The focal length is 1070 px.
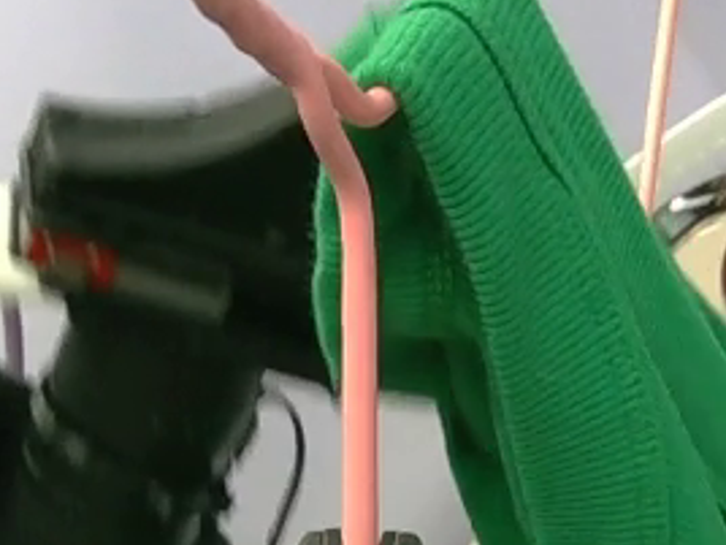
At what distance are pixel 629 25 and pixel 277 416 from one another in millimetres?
534

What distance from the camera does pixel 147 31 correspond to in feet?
2.85

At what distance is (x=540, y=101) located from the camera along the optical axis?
156mm

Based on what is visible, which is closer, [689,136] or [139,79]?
[139,79]

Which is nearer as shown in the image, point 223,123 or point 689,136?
point 223,123

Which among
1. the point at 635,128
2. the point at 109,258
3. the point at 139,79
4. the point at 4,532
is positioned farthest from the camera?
the point at 635,128

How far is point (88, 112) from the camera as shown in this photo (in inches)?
10.62

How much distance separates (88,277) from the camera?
9.99 inches

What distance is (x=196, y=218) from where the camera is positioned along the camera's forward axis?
26.2cm

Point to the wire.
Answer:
[353, 348]

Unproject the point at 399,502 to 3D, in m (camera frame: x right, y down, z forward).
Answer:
(0.034, 0.217, 0.987)

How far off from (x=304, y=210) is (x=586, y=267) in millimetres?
125

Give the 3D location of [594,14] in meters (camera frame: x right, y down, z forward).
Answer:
(0.229, -0.251, 1.076)

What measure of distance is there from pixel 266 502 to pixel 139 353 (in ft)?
2.23

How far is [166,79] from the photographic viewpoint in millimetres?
870

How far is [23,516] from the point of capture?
0.976 feet

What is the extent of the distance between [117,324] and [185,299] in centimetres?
2.1

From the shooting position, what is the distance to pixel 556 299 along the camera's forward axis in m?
0.16
